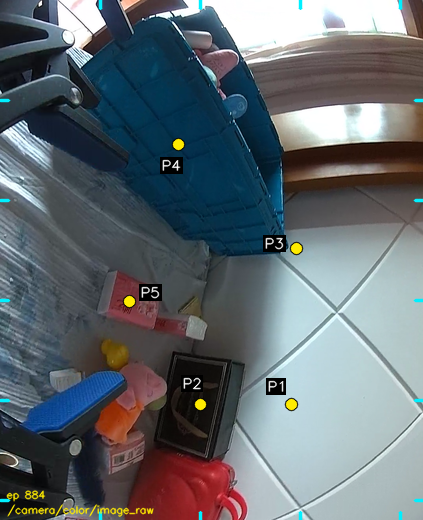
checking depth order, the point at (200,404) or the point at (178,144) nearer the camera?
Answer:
the point at (178,144)
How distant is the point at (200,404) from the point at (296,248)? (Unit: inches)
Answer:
21.9 inches
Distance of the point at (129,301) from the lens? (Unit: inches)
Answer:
17.3 inches
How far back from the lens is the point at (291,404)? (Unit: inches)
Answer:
21.5 inches
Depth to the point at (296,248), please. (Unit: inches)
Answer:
30.3 inches
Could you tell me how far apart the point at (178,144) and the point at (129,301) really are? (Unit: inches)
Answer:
11.7 inches
